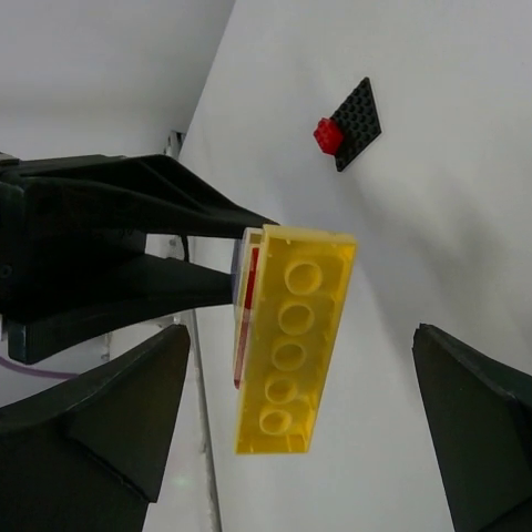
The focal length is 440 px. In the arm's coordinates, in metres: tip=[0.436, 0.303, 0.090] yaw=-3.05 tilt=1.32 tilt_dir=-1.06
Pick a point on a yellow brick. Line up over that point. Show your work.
Yellow brick: at (292, 338)
Where the gripper would land: (322, 335)
Offset right in the picture ≈ -0.008 m
Offset up in the picture ≈ 0.000 m
Picture right, in the arm's axes = (cos(yaw), sin(yaw)) = (cos(-3.05), sin(-3.05)) = (-0.996, -0.091)
Picture up, in the arm's axes = (-sin(yaw), cos(yaw)) = (0.091, -0.996)
Move = offset right × picture right + offset up × picture up = -0.008 × (-0.996, -0.091) + 0.000 × (0.091, -0.996) = (0.008, 0.001) m
Target = tip + move = (0.436, 0.303) + (0.008, 0.001) = (0.444, 0.304) m
Distance to move = √(0.008² + 0.001²) = 0.008 m
Already lined up (within 0.02 m)? 0.008 < 0.02, so yes
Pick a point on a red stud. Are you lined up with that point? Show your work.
Red stud: at (328, 134)
Where the gripper would land: (322, 335)
Offset right in the picture ≈ -0.105 m
Offset up in the picture ≈ 0.155 m
Picture right, in the arm's axes = (cos(yaw), sin(yaw)) = (cos(-3.05), sin(-3.05)) = (-0.996, -0.091)
Picture up, in the arm's axes = (-sin(yaw), cos(yaw)) = (0.091, -0.996)
Move = offset right × picture right + offset up × picture up = -0.105 × (-0.996, -0.091) + 0.155 × (0.091, -0.996) = (0.119, -0.145) m
Target = tip + move = (0.436, 0.303) + (0.119, -0.145) = (0.555, 0.158) m
Distance to move = √(0.119² + (-0.145)²) = 0.188 m
Lined up (within 0.02 m)? 0.188 ≥ 0.02, so no
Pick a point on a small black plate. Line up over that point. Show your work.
Small black plate: at (358, 120)
Where the gripper would land: (322, 335)
Offset right in the picture ≈ -0.083 m (measured parallel to the ground, though from here the point appears right of the landing spot)
Offset up in the picture ≈ 0.159 m
Picture right, in the arm's axes = (cos(yaw), sin(yaw)) = (cos(-3.05), sin(-3.05)) = (-0.996, -0.091)
Picture up, in the arm's axes = (-sin(yaw), cos(yaw)) = (0.091, -0.996)
Move = offset right × picture right + offset up × picture up = -0.083 × (-0.996, -0.091) + 0.159 × (0.091, -0.996) = (0.097, -0.151) m
Target = tip + move = (0.436, 0.303) + (0.097, -0.151) = (0.533, 0.152) m
Distance to move = √(0.097² + (-0.151)²) = 0.179 m
Already lined up (within 0.02 m)? 0.179 ≥ 0.02, so no
